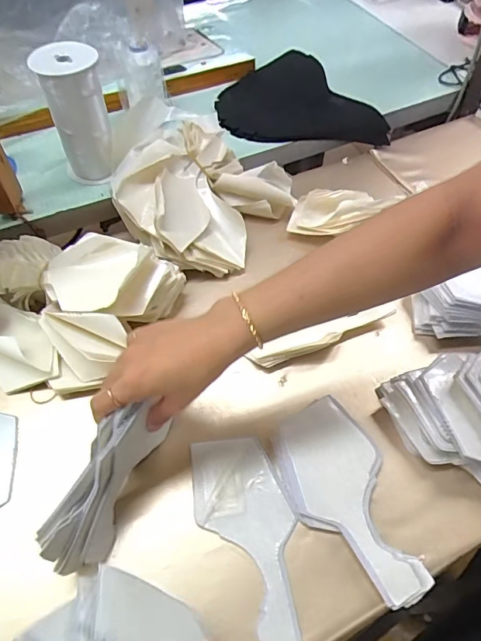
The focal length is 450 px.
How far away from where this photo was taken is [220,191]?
61.8 cm

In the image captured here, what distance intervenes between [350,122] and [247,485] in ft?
1.932

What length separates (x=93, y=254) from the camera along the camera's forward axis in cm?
49.1

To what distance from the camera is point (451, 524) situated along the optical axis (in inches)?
16.84

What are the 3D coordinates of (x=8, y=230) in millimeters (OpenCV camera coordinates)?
(-301, -116, 585)

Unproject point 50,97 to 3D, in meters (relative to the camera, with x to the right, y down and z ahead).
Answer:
(-0.227, -0.266, 0.537)

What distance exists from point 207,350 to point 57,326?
20.7cm

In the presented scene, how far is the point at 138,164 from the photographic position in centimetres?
57.8

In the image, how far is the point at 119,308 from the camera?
46.9cm

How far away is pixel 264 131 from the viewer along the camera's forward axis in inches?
27.24

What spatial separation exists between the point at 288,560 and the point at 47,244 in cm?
43.8

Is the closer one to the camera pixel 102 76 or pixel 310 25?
pixel 102 76

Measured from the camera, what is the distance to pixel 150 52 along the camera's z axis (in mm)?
629

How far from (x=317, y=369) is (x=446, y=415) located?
0.462ft

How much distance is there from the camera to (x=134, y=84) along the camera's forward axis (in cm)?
65.4

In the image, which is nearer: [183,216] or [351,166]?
[183,216]

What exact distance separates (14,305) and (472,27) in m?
0.955

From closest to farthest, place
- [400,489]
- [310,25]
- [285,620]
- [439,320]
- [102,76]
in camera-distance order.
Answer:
1. [285,620]
2. [400,489]
3. [439,320]
4. [102,76]
5. [310,25]

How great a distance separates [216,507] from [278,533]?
0.062 m

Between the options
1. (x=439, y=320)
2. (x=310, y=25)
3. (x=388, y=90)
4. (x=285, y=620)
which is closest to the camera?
(x=285, y=620)

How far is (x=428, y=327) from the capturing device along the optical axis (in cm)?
53.3

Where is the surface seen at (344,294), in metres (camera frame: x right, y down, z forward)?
(0.082, -0.021, 0.358)

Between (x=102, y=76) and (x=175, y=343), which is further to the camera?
(x=102, y=76)
